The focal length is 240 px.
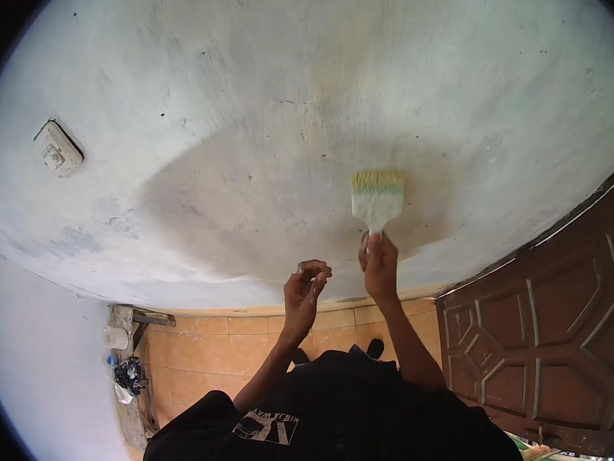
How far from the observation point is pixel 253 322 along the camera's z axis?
60.50 inches

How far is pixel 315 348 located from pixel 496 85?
62.38 inches

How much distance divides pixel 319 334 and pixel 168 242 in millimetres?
1264

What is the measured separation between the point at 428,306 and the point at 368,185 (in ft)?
4.71

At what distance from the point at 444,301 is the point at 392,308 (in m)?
1.20

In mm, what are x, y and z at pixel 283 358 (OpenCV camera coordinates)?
(-46, 232, 385)

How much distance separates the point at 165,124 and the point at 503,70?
12.92 inches

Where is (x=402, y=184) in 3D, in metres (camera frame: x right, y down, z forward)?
(0.124, -0.062, 0.288)

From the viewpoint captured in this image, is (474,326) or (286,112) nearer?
(286,112)

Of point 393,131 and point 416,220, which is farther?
point 416,220

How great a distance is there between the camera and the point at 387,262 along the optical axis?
351 mm

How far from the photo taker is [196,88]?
15.6cm

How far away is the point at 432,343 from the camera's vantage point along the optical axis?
131.5 cm

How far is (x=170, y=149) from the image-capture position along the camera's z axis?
0.689ft

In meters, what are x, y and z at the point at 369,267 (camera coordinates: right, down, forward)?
(0.098, 0.058, 0.358)

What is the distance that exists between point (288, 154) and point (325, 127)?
0.05 metres

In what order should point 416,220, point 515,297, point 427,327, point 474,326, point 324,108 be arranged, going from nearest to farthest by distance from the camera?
1. point 324,108
2. point 416,220
3. point 515,297
4. point 474,326
5. point 427,327

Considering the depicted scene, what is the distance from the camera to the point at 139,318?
1.19 metres

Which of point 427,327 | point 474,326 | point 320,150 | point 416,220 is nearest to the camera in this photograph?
point 320,150

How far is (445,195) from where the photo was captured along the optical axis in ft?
1.10

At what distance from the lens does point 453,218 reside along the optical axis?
0.41m

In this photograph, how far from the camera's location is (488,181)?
0.29 m
